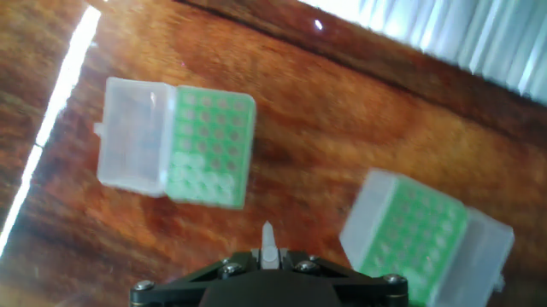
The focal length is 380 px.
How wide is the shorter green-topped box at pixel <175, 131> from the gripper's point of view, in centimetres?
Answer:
12.2 centimetres
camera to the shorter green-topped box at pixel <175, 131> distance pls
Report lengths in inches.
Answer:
16.9 inches
